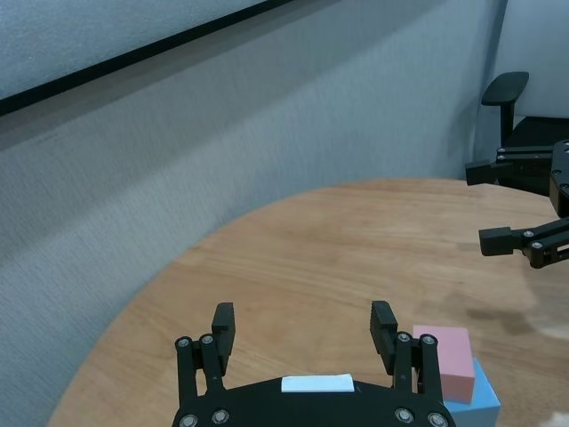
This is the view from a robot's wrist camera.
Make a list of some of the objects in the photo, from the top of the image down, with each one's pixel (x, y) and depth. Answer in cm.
- black office chair: [506, 89], 99.5 cm
- pink block: [455, 357], 19.9 cm

